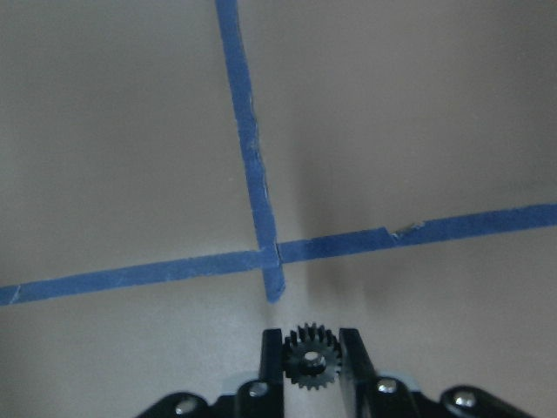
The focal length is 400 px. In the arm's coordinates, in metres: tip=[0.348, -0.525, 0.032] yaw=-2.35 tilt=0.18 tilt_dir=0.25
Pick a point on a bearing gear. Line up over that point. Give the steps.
Bearing gear: at (312, 361)
Going straight down, the gripper lands at: (315, 330)
Offset right in the picture: about 0.002 m
Offset up in the picture: about 0.005 m, after correcting for the viewing angle (in raw pixels, the point is below the landing spot)
Picture right, in the arm's axes = (cos(yaw), sin(yaw)) = (cos(-2.35), sin(-2.35)) = (-0.703, -0.711)
Picture up, in the arm's axes = (-sin(yaw), cos(yaw)) = (0.711, -0.703)
Move = offset right * picture right + offset up * picture up = 0.002 * (-0.703, -0.711) + 0.005 * (0.711, -0.703) = (0.002, -0.005) m
Goal = tip + move = (0.348, -0.525) + (0.002, -0.005) = (0.350, -0.530) m
Length of the move = sqrt(0.002^2 + (-0.005)^2) = 0.005 m
Lined up to begin with (within 0.02 m)? 0.005 < 0.02, so yes
